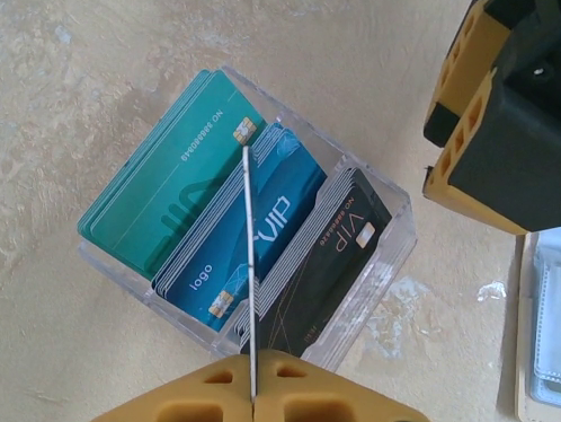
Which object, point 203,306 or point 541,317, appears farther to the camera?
point 541,317

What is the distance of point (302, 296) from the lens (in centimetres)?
18.3

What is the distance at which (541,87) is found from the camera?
0.419ft

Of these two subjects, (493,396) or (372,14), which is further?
(372,14)

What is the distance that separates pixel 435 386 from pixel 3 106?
0.960ft

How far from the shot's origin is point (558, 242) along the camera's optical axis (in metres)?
0.23

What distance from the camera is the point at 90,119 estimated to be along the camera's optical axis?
0.26 meters

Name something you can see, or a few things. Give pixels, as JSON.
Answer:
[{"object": "clear plastic box", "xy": [388, 258]}]

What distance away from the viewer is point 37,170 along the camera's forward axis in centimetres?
24.9

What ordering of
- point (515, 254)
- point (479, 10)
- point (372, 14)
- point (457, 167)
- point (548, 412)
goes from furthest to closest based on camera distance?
1. point (372, 14)
2. point (515, 254)
3. point (548, 412)
4. point (479, 10)
5. point (457, 167)

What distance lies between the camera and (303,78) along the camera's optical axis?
263 millimetres

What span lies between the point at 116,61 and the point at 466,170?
0.22 m

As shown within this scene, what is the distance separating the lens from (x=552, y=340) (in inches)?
8.32

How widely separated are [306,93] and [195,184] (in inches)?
4.34

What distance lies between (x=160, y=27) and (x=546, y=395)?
28.9 cm

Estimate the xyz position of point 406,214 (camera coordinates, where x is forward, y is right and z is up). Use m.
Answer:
(0.204, 0.057, -0.002)

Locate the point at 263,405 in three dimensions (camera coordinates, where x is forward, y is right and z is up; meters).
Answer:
(0.068, -0.003, -0.030)

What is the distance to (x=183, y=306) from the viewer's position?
17.4 cm
